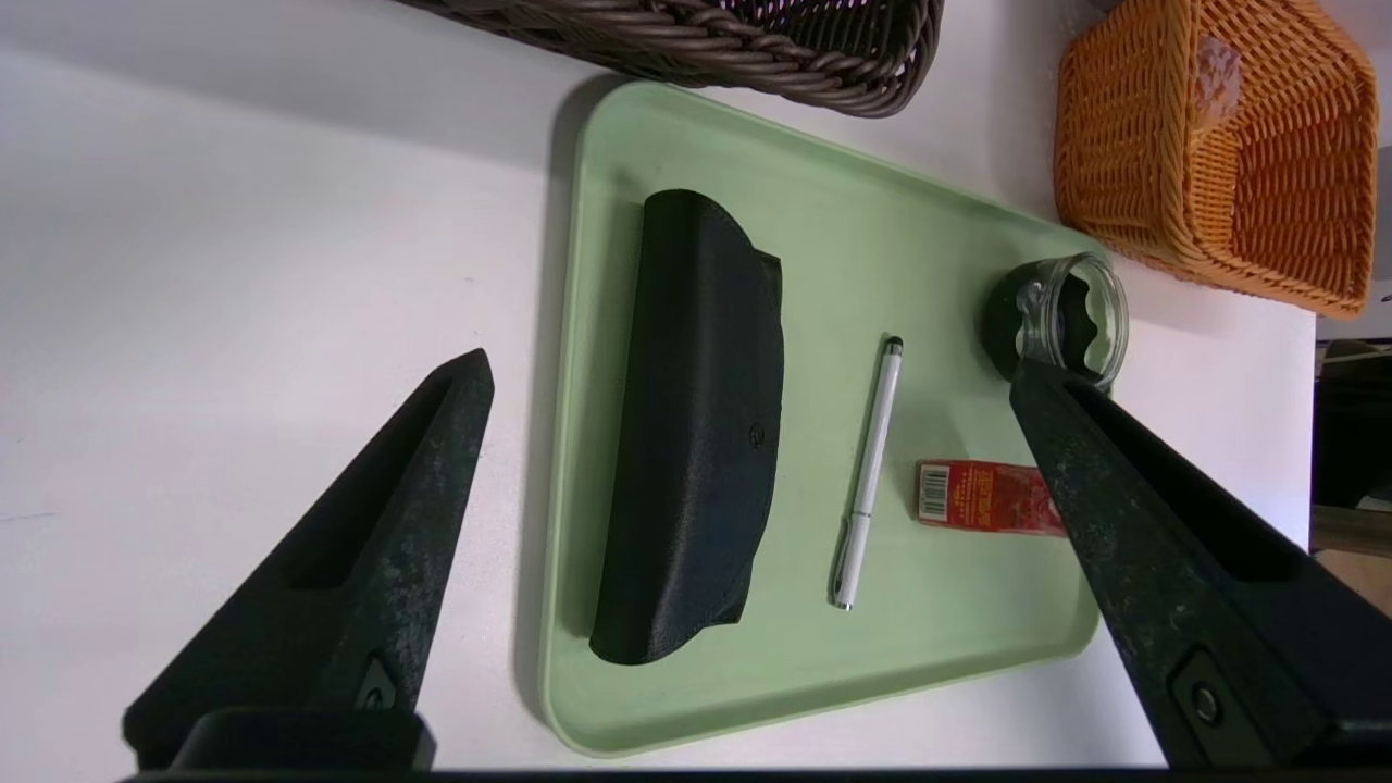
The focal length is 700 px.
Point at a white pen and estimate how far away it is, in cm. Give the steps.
Pixel: (872, 458)
Opposite edges: (840, 607), (897, 337)
Apparent size = sqrt((897 - 840)^2 + (607 - 337)^2) = 276 px
True size: about 13.8 cm
Depth = focal length * true size / apparent size = 700 * 13.8 / 276 = 35.0 cm
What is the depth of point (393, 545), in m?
0.079
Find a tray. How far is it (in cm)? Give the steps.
Pixel: (896, 248)
Opposite edges: (813, 711), (852, 152)
Apparent size = sqrt((852 - 813)^2 + (711 - 152)^2) = 560 px
True size: about 27.2 cm
Depth = focal length * true size / apparent size = 700 * 27.2 / 560 = 34.0 cm
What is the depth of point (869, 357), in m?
0.358
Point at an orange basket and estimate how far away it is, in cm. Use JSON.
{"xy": [1230, 199], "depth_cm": 55.8}
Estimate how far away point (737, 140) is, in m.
0.315
